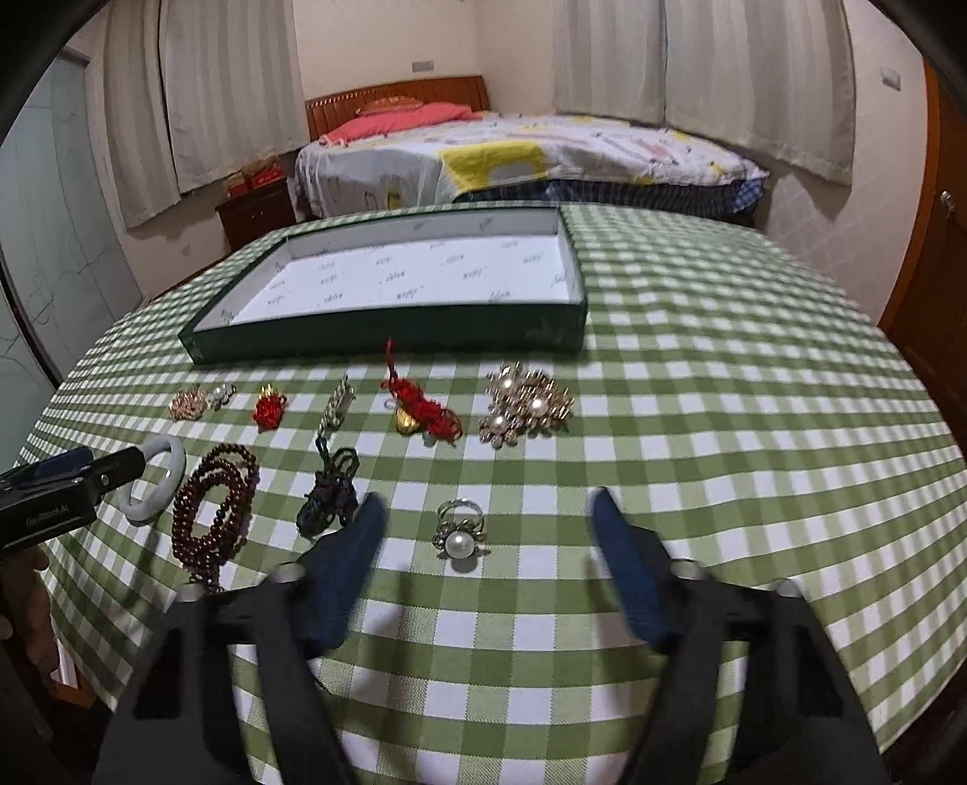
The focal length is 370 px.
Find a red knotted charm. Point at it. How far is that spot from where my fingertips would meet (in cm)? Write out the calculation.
Where the fingertips would meet: at (491, 506), depth ≈ 12.9 cm
Red knotted charm: at (441, 423), depth ≈ 18.3 cm
Ahead = object depth − fingertip depth = 18.3 − 12.9 = 5.4 cm
Right of the fingertips ≈ -2.4 cm
Down from the fingertips ≈ -2.7 cm
Distance = √(ahead² + right² + down²) = √(5.4² + (-2.4)² + (-2.7)²) = 6.5 cm
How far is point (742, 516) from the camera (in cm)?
13.6
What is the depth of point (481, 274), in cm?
30.6
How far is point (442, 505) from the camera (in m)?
0.158
